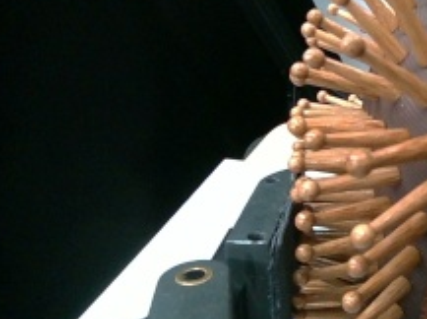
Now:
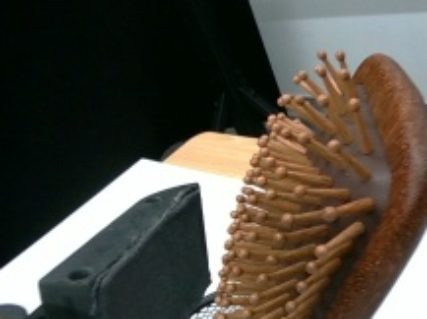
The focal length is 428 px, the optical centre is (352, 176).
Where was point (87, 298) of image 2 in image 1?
on the gripper
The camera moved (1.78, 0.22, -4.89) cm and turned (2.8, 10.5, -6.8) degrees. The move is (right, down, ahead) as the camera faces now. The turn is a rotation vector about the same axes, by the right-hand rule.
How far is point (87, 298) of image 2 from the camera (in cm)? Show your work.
In image 1: it moves with the camera, so can't triangulate
Estimated depth ≈ 5.9 cm
